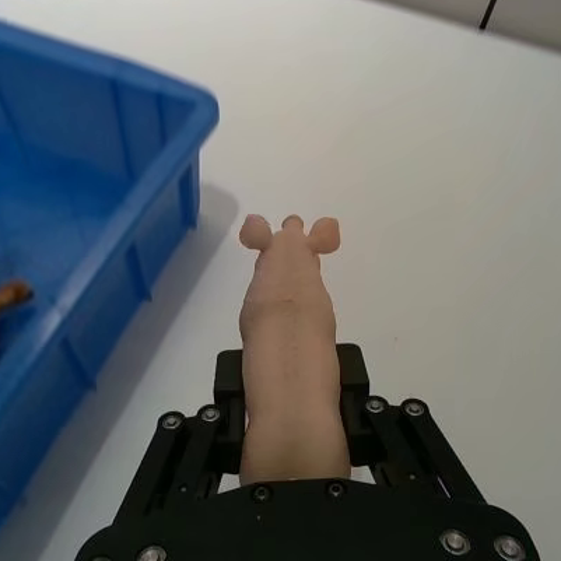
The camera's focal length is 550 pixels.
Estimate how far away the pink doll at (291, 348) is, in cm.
15.4
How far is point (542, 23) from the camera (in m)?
0.42
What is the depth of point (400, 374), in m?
0.25
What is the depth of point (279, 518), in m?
0.10
